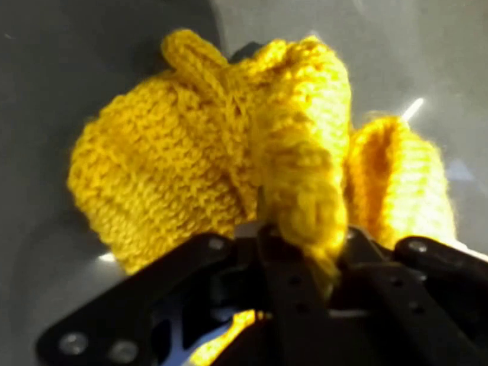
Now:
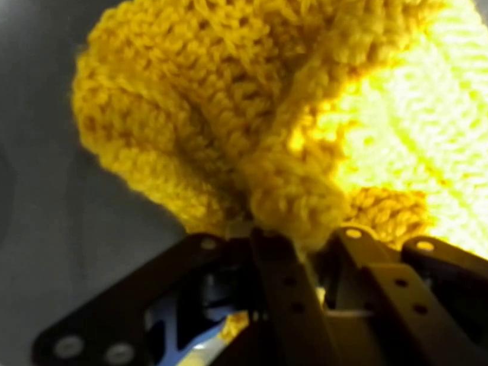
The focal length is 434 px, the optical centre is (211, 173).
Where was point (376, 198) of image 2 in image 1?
hidden
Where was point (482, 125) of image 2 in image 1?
hidden
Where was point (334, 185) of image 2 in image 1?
moved
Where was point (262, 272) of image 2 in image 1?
on the gripper
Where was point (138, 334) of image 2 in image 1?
on the gripper
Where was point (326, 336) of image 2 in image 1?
on the gripper
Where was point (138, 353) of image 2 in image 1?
on the gripper
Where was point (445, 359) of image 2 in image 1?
on the gripper
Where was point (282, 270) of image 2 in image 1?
on the gripper
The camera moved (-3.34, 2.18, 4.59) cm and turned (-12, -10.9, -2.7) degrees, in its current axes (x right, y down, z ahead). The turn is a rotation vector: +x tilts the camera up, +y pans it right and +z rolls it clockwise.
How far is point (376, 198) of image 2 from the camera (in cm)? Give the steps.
In image 1: hidden, so can't triangulate
Depth ≈ 15.3 cm
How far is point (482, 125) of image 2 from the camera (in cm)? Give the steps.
In image 1: hidden, so can't triangulate
Depth ≈ 15.0 cm
